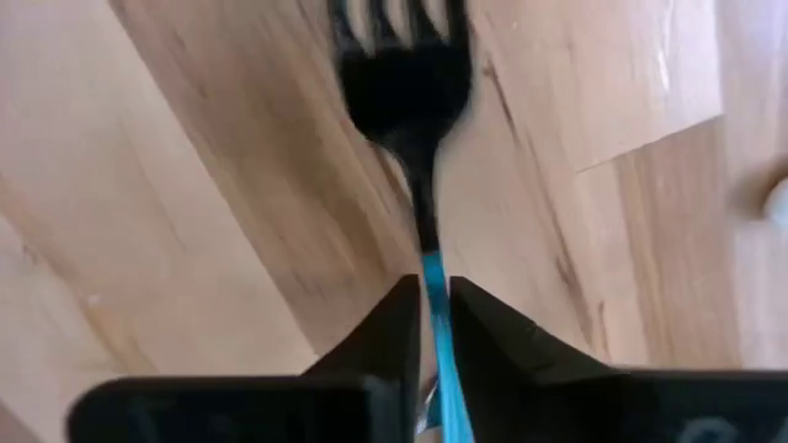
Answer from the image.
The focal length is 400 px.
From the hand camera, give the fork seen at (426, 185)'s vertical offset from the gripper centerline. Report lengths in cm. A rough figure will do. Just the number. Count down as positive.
-3
